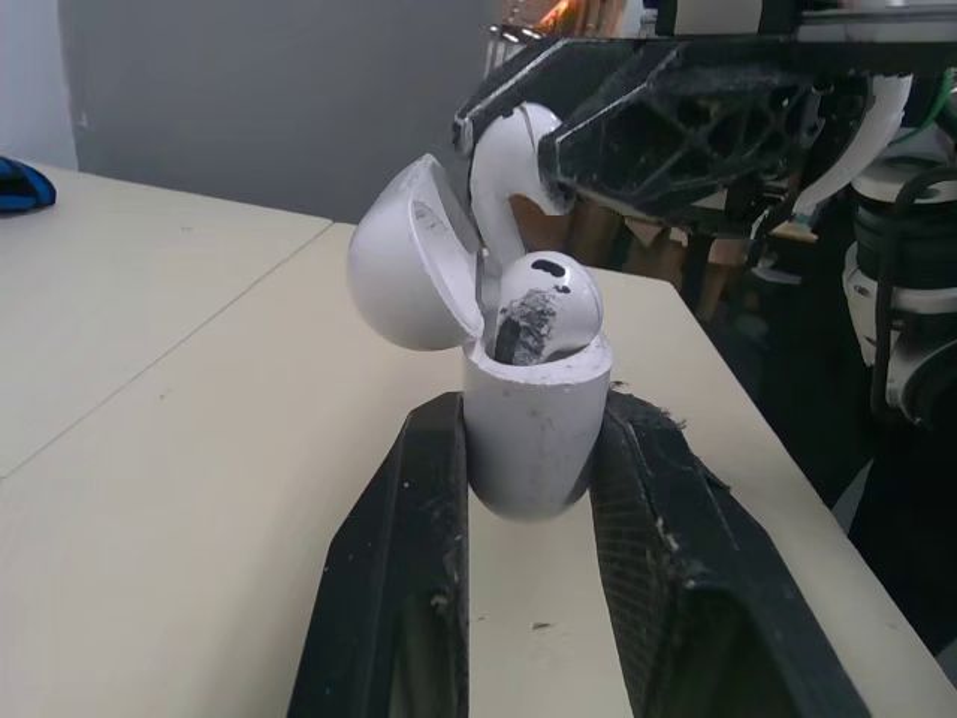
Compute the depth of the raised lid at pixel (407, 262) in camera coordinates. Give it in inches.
3.0
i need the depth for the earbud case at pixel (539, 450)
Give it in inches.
3.0
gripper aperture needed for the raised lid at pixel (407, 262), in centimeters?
1.8
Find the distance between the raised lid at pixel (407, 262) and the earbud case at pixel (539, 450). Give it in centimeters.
3.0
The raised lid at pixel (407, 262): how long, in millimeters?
26
